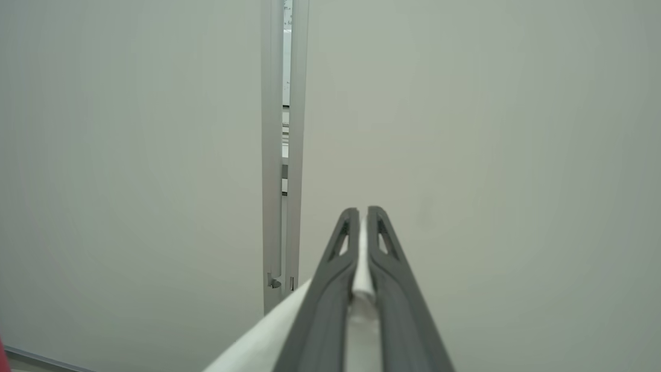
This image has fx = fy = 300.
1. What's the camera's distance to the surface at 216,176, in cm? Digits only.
49.7
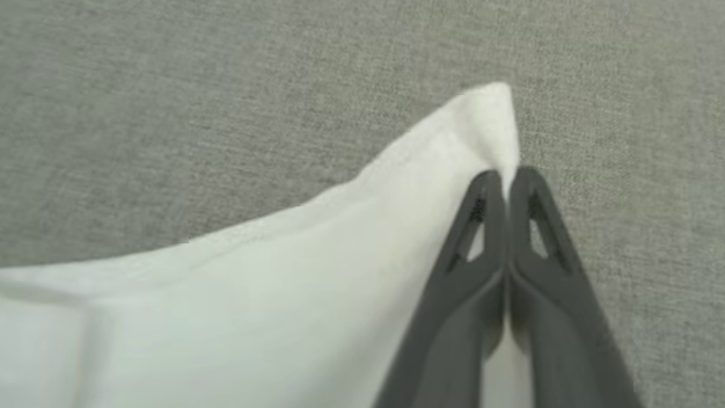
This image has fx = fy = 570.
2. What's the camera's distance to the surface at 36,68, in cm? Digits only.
17.0
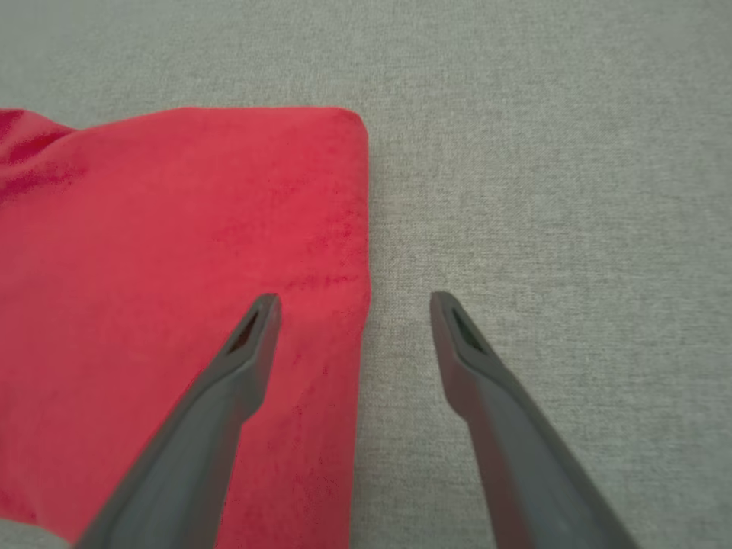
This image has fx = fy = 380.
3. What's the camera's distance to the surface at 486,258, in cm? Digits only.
15.8
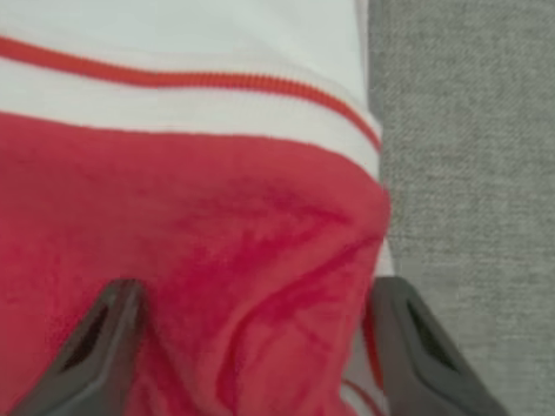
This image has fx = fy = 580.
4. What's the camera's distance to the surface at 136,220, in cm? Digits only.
9.9
